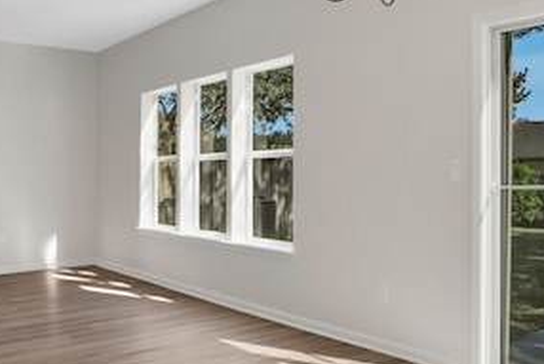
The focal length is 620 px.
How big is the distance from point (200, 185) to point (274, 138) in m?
1.47

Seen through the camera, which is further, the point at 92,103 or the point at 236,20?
the point at 92,103

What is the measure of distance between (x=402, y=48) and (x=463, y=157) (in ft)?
2.83

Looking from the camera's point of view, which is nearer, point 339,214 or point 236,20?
point 339,214

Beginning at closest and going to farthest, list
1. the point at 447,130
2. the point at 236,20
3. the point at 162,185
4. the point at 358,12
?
the point at 447,130 → the point at 358,12 → the point at 236,20 → the point at 162,185

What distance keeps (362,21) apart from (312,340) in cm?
225

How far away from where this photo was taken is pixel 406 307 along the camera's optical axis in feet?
12.6

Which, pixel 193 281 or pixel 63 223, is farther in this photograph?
pixel 63 223

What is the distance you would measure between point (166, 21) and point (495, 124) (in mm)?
4387

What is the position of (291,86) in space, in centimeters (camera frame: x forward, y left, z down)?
(520, -19, -80)

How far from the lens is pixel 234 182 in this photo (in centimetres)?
569

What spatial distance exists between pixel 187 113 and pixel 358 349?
341 centimetres

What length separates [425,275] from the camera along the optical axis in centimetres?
371

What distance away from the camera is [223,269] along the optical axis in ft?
19.0

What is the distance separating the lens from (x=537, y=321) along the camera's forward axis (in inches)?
126

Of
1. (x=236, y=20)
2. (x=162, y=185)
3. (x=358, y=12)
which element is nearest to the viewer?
(x=358, y=12)

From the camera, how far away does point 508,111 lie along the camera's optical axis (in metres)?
3.34

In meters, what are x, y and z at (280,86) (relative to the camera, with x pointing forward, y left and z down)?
(5.32, -0.10, -0.81)

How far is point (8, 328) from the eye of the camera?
5.16 metres

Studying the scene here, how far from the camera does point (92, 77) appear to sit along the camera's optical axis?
850cm

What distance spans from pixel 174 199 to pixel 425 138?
3980 millimetres

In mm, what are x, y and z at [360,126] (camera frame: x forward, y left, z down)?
(4192, -618, -380)

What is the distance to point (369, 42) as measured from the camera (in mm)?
4098
